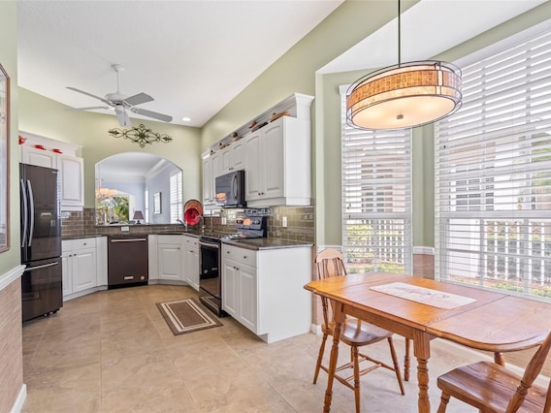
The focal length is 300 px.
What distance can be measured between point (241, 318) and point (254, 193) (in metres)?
1.37

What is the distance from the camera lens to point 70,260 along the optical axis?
4287 millimetres

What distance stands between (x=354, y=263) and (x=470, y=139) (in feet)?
4.91

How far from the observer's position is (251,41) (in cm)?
312

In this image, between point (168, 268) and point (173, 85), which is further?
point (168, 268)

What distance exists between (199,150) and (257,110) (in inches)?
95.4

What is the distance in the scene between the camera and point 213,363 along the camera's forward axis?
2.47 metres

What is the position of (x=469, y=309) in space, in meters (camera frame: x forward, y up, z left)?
(1.45, -0.49, -0.93)

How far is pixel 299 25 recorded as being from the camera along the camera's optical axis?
9.59 ft

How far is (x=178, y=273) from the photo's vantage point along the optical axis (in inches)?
203

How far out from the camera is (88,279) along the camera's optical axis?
4.53 m

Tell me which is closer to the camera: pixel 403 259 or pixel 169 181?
pixel 403 259

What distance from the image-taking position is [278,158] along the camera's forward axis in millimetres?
3020

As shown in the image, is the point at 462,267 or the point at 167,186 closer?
the point at 462,267

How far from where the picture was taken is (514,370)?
225 cm

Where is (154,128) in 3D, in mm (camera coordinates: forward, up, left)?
(5521, 1442, 2231)

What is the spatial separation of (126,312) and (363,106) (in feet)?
11.9

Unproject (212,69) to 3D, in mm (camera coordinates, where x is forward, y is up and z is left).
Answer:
(3684, 1687, 770)

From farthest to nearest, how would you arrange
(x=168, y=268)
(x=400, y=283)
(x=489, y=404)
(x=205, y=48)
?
(x=168, y=268) > (x=205, y=48) > (x=400, y=283) > (x=489, y=404)

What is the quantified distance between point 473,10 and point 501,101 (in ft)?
2.30

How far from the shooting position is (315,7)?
266 centimetres

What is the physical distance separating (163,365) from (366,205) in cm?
231

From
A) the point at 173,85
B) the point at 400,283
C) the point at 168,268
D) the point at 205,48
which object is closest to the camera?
the point at 400,283
